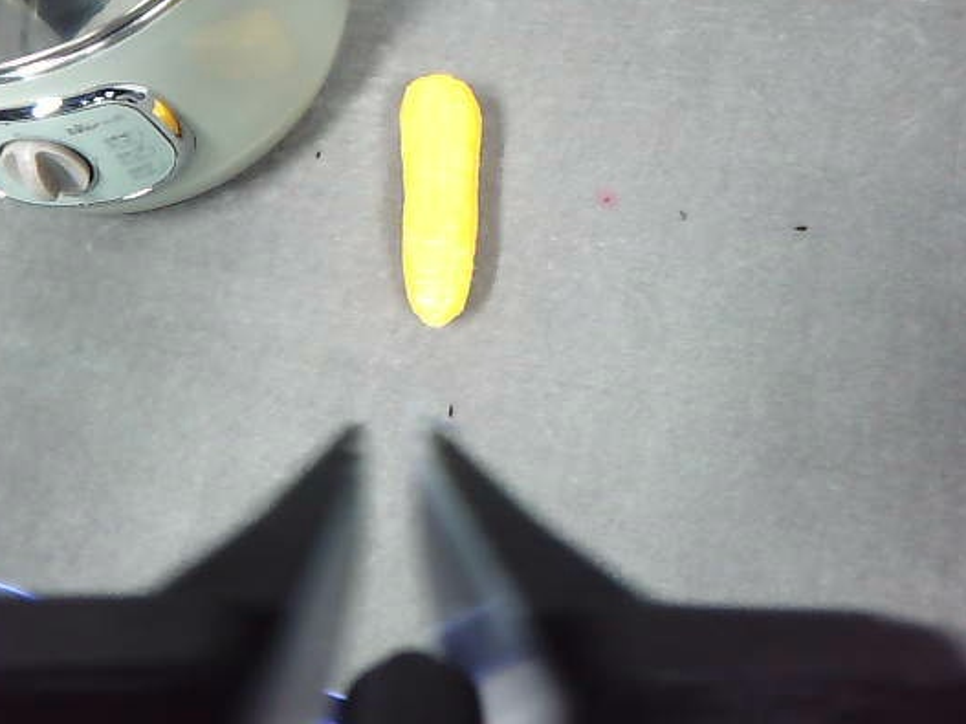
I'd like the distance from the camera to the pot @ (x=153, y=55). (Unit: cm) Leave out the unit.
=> 35.0
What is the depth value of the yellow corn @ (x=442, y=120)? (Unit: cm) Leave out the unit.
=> 40.8
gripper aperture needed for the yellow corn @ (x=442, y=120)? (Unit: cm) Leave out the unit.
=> 3.5
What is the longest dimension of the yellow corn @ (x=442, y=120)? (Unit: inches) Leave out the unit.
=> 5.0
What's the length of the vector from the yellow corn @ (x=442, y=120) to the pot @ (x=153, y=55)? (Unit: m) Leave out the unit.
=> 0.139
